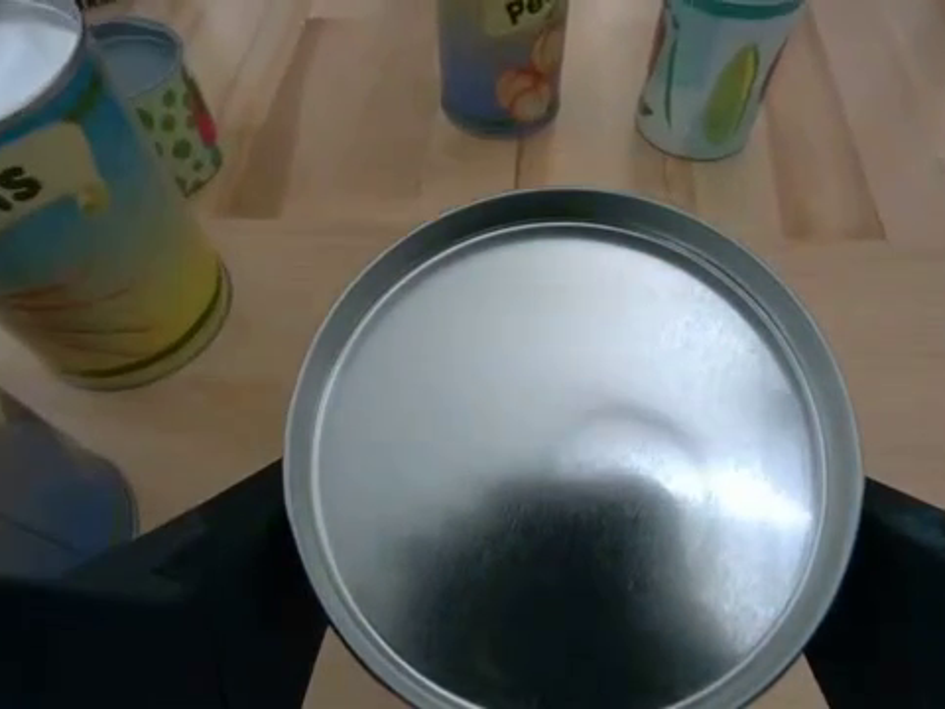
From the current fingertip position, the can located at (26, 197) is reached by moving 4.8 inches to the left, 1.6 inches up and 2.1 inches forward.
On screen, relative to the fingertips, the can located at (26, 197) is higher.
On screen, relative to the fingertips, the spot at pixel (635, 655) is lower.
